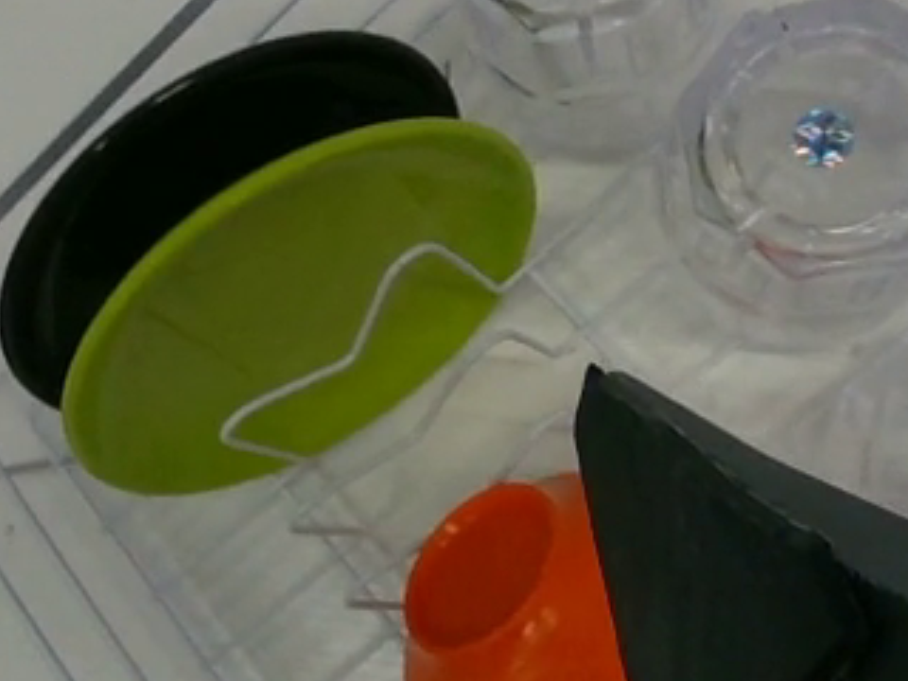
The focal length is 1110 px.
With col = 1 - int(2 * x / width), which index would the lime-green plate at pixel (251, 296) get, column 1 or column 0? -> column 1
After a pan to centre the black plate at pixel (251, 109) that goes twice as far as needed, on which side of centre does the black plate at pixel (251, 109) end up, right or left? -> right
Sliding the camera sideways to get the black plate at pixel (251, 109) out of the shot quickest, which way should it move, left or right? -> right
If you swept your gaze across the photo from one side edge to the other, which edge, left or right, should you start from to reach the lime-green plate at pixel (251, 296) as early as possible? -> left
